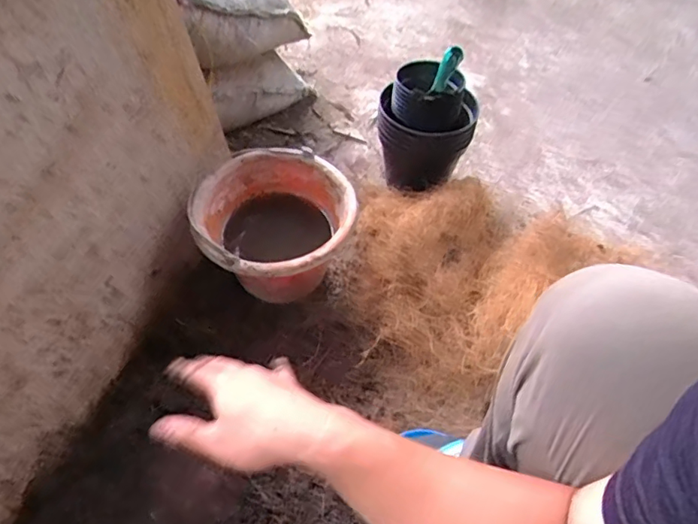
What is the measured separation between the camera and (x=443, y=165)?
93.8 centimetres

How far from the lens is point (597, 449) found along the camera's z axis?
35.3 centimetres

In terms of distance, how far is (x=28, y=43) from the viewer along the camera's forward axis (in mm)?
562

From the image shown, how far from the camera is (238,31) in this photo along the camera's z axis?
0.940 meters

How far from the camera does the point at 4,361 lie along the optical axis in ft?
1.985

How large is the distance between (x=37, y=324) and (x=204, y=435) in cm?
39.7

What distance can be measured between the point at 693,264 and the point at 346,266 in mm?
592

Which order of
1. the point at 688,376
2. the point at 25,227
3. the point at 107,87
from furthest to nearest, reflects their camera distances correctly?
the point at 107,87 > the point at 25,227 > the point at 688,376

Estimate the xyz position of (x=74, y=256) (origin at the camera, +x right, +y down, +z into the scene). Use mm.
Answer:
(-353, -7, 674)

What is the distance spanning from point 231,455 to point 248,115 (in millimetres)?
890

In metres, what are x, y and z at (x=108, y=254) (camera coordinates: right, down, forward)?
(-0.331, -0.010, 0.724)

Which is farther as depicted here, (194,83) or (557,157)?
(557,157)

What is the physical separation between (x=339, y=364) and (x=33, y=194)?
467 millimetres

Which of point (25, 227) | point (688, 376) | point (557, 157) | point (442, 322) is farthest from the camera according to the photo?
point (557, 157)

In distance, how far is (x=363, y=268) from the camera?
2.923 feet

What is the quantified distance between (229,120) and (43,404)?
0.656 meters

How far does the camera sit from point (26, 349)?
0.629 metres

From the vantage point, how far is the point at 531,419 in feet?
1.274

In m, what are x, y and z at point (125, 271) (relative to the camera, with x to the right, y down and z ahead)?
(-0.323, 0.013, 0.759)

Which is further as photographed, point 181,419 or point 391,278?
point 391,278

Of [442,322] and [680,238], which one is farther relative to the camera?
[680,238]

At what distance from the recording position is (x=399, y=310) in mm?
808

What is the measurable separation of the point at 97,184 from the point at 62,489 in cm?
40.1
